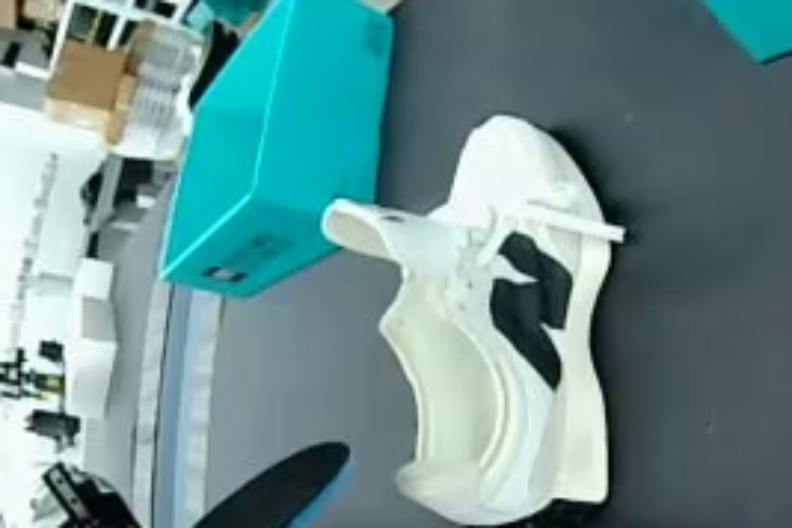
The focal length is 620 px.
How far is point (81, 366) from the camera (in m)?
1.847
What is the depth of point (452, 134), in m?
0.566
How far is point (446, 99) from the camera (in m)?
0.586
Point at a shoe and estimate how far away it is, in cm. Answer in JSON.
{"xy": [502, 271], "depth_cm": 37.4}
